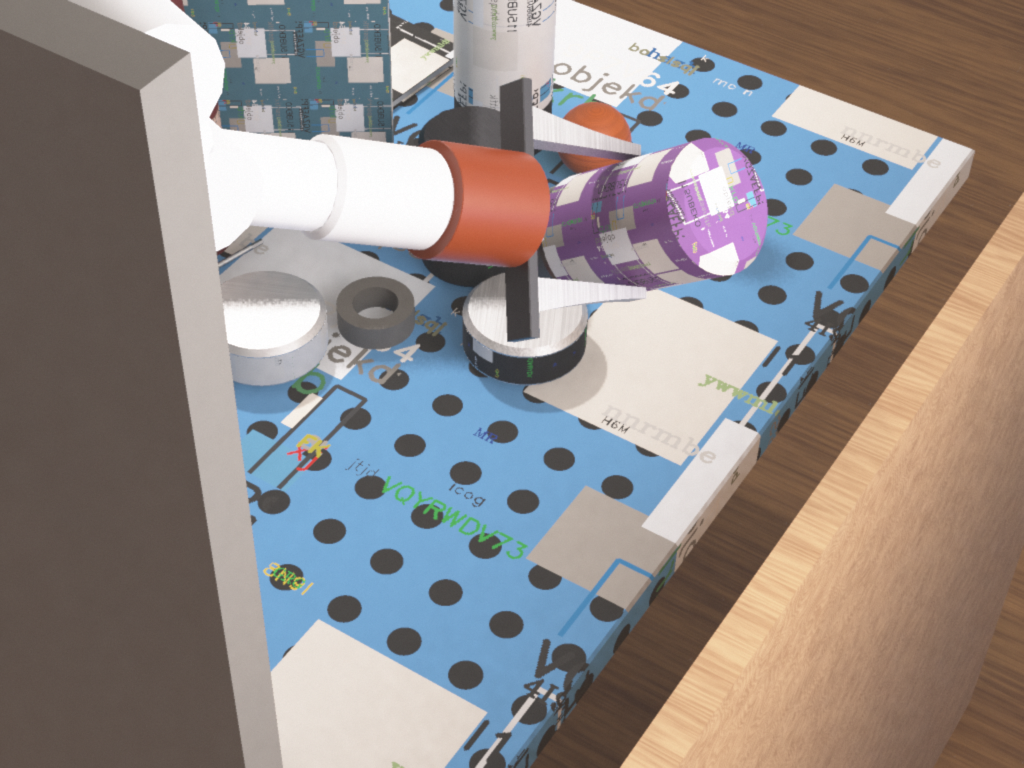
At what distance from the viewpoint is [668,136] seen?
1.418 m

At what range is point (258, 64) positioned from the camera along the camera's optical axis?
126.3 centimetres

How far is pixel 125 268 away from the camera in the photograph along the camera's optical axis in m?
0.517

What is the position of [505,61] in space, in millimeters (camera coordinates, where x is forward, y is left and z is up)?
(1325, 5, 236)

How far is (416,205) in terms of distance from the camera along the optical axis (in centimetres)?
84.1

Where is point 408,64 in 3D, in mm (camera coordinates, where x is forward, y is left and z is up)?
(1463, 84, 258)

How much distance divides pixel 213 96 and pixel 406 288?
0.588 m

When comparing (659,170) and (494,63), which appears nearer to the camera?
(659,170)

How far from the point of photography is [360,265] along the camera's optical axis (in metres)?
1.305

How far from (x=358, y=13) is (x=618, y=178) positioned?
37.6 cm

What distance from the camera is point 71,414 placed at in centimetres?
58.8

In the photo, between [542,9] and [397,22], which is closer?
[542,9]

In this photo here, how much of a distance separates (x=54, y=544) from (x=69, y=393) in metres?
0.097

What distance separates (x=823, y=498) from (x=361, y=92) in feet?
1.810

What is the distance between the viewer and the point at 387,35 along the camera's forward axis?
49.25 inches

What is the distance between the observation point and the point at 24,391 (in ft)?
1.958

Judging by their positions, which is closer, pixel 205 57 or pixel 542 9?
pixel 205 57
